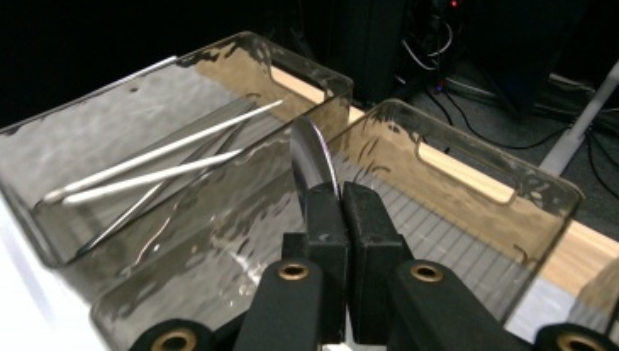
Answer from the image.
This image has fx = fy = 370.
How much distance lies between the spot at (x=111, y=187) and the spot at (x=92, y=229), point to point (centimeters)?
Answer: 4.1 cm
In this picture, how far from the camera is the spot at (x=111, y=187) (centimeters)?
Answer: 32.2 cm
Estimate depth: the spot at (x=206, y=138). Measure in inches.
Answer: 15.0 in
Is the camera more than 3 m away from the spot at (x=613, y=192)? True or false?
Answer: False
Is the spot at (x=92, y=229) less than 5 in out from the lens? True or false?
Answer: False
